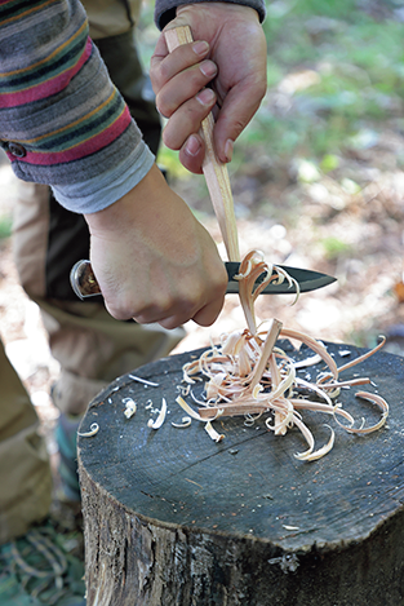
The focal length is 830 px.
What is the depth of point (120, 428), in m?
0.691
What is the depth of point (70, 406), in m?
1.036
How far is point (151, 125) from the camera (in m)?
1.004
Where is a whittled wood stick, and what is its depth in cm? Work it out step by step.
Pixel: (212, 166)
Opposite edges: (176, 29), (238, 259)
Size in the image = √((238 - 176)² + (259 - 29)²) = 238 px
True size ≈ 20.9 cm
Distance = focal length × true size / size in the image = 830 × 20.9 / 238 = 72.9 cm
